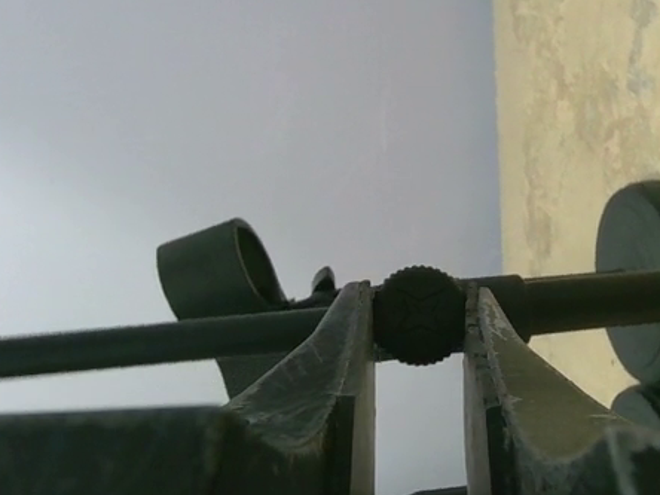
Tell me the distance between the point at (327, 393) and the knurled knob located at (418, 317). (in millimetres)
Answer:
51
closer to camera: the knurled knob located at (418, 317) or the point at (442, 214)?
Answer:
knurled knob located at (418, 317)
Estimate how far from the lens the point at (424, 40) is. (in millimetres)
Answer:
725
